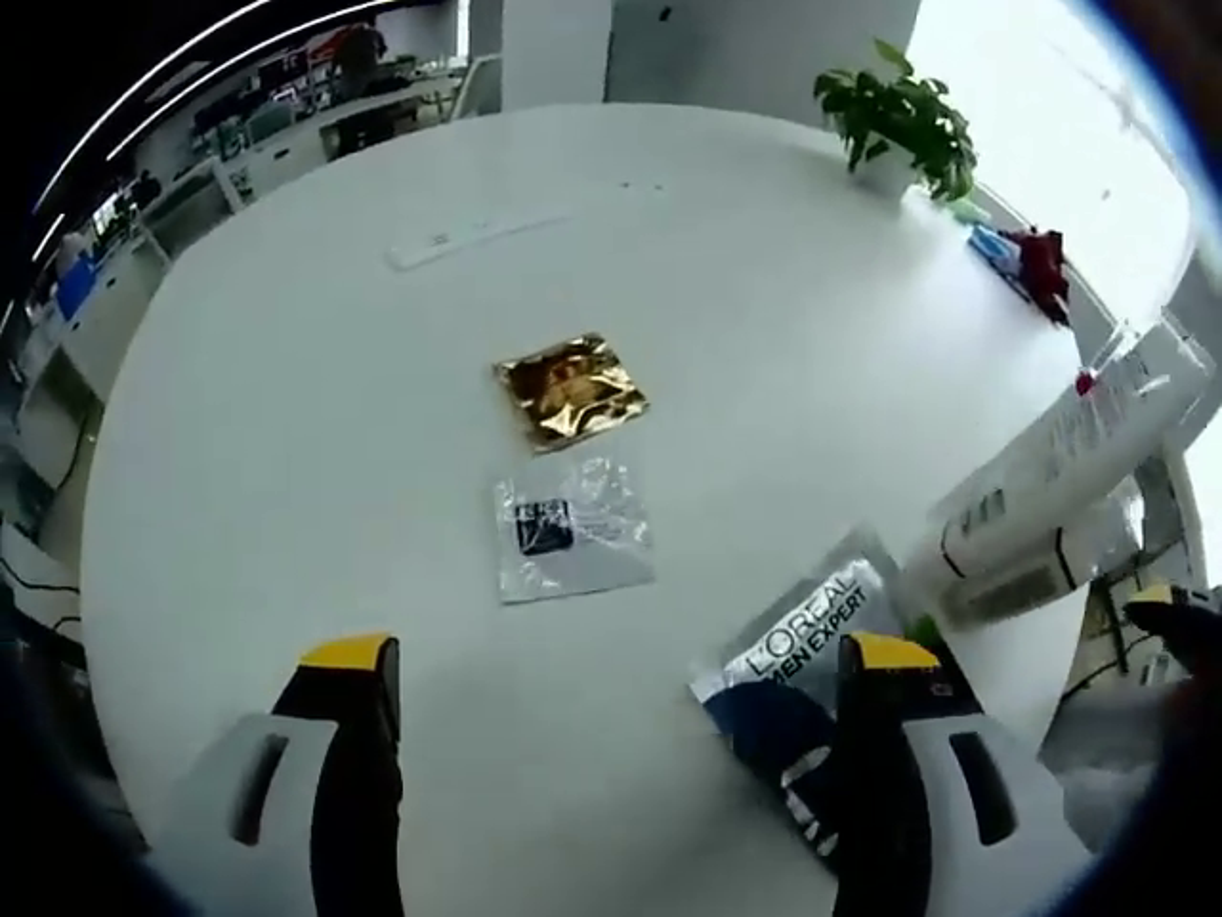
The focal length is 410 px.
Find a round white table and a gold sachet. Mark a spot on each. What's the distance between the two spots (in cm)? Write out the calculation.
Round white table: at (287, 383), depth ≈ 19.3 cm
Gold sachet: at (569, 388), depth ≈ 20.3 cm
Difference across the image ≈ 19.1 cm
Depth difference = 20.3 − 19.3 = 1.0 cm
Total distance = √(difference across the image² + depth difference²) = √(19.1² + 1.0²) = 19.1 cm
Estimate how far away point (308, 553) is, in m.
0.14
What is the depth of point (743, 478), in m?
0.18
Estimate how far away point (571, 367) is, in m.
0.21
